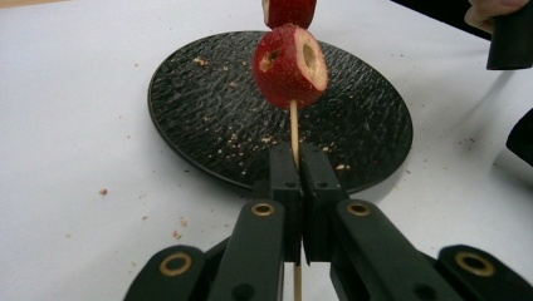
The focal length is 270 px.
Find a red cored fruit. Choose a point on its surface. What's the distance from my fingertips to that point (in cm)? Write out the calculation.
Where the fingertips would meet: pixel (290, 168), depth ≈ 11.4 cm
Red cored fruit: pixel (289, 62), depth ≈ 9.1 cm
Ahead = object depth − fingertip depth = 9.1 − 11.4 = -2.3 cm
Right of the fingertips ≈ -0.2 cm
Down from the fingertips ≈ -3.7 cm
Straight-line distance = √(ahead² + right² + down²) = √((-2.3)² + (-0.2)² + (-3.7)²) = 4.4 cm
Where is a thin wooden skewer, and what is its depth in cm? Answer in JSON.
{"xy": [294, 148], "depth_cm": 10.2}
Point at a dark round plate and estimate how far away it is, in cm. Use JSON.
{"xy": [219, 124], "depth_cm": 20.0}
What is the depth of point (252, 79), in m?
0.251
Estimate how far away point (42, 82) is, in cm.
22.5
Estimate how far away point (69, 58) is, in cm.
25.2
